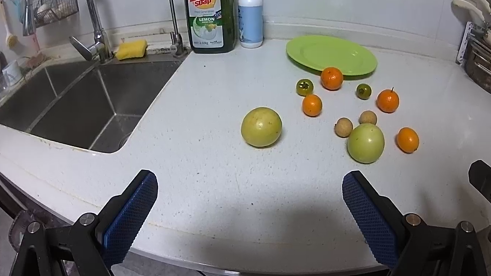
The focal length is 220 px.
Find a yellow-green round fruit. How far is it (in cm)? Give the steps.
Position in the image: (261, 126)
Endpoints: (241, 127), (281, 127)
Size in the image = 281 - 241 = 40 px
Actual size ≈ 4.9 cm
Depth = focal length × actual size / size in the image = 220 × 4.9 / 40 = 26.9 cm
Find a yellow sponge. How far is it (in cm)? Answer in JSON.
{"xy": [136, 49], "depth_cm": 57.8}
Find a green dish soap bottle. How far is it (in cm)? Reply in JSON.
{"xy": [211, 16], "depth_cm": 47.3}
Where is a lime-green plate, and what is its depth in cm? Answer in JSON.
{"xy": [316, 52], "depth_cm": 52.0}
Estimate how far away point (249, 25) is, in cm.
51.4
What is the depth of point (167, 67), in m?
0.566
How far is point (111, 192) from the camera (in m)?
0.225
